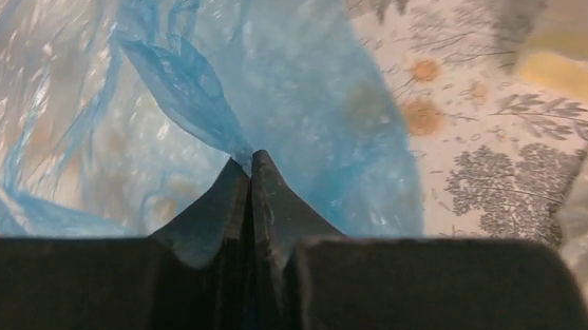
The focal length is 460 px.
Input: I need to center on the bag located at x=118, y=36. Shift left or right?
Output: left
Input: fingertips to the bag located at x=118, y=36, forward component along the gripper's axis only? Answer in meters.
Output: about 0.219m
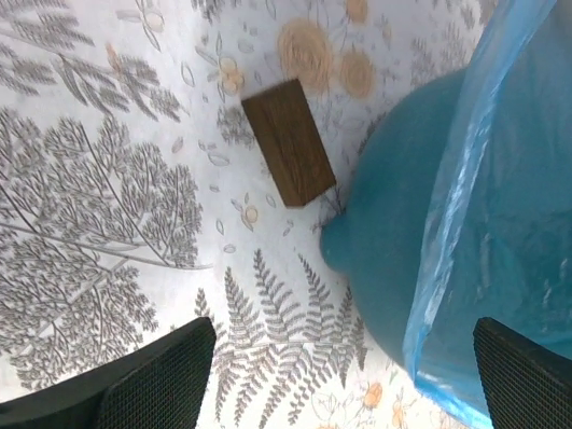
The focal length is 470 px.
Input: I need to center on the trash bin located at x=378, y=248. Shift left or right?
Output: right
Input: fingertips to the wooden block, forward component along the gripper's axis only? Answer in meters.
Output: about 0.113m
